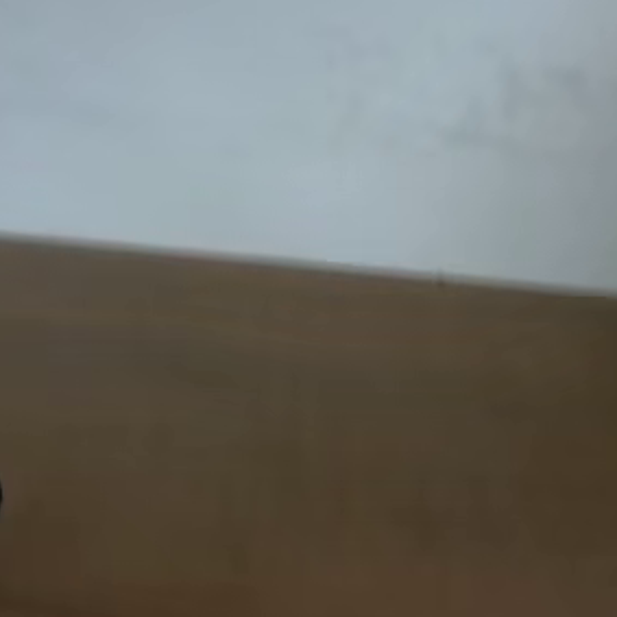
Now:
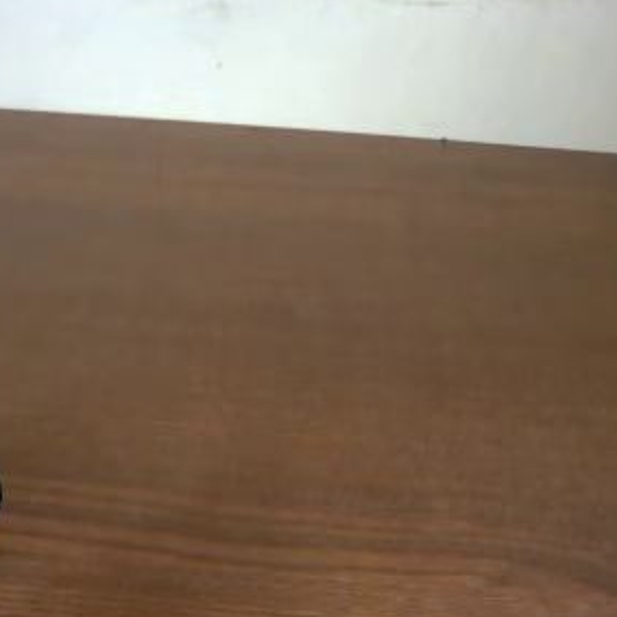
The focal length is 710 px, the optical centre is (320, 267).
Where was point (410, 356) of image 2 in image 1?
[402, 496]
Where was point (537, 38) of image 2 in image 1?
[526, 186]
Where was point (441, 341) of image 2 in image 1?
[432, 481]
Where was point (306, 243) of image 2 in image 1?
[306, 377]
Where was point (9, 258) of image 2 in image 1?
[26, 384]
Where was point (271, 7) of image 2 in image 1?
[281, 152]
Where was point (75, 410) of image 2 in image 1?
[82, 543]
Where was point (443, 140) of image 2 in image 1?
[439, 275]
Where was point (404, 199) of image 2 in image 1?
[400, 334]
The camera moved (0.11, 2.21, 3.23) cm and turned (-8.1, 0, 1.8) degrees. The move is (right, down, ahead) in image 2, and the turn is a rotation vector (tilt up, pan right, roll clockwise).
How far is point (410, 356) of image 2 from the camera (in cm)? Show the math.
In image 1: (402, 496)
Lens distortion: small
Corrected for the turn = (402, 496) rotated by (8.1, 0, -1.8) degrees = (405, 387)
Shift in y = 387 - 356 = 31 px
Pixels from centre = 387 - 267 = 120 px
Depth = (focal length · move down - pixels from centre · move ahead) / shift = (710 · 2.21 - 120 · 3.23) / 31 = (1569.1 - 387.6) / 31 = 1181.5 / 31 = 38.1 cm
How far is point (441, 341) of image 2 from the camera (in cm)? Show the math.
In image 1: (432, 481)
Lens distortion: small
Corrected for the turn = (432, 481) rotated by (8.1, 0, -1.8) degrees = (433, 372)
Shift in y = 372 - 341 = 31 px
Pixels from centre = 372 - 267 = 105 px
Depth = (focal length · move down - pixels from centre · move ahead) / shift = (710 · 2.21 - 105 · 3.23) / 31 = (1569.1 - 339.15) / 31 = 1229.95 / 31 = 39.7 cm
